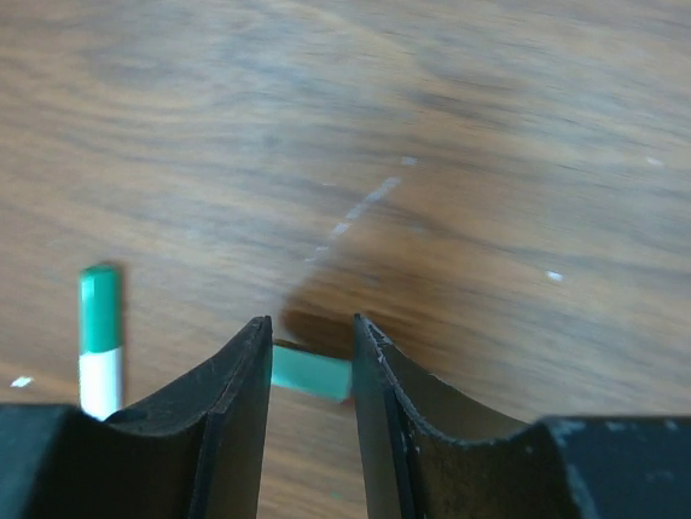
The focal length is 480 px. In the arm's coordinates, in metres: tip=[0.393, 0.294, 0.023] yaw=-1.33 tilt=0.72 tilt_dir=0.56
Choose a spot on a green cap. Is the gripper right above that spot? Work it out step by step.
Green cap: pixel (99, 280)
Spot straight below the gripper: (315, 319)
Error right in the picture ≈ -0.077 m
Error up in the picture ≈ 0.011 m
Picture right, in the arm's axes = (cos(yaw), sin(yaw)) = (cos(-1.33), sin(-1.33)) = (0.238, -0.971)
Picture up, in the arm's axes = (-sin(yaw), cos(yaw)) = (0.971, 0.238)
Move = error right × picture right + error up × picture up = -0.077 × (0.238, -0.971) + 0.011 × (0.971, 0.238) = (-0.008, 0.077) m
Goal = tip + move = (0.393, 0.294) + (-0.008, 0.077) = (0.385, 0.371) m
Distance to move = √((-0.008)² + 0.077²) = 0.077 m
Lined up (within 0.02 m)? 0.077 ≥ 0.02, so no
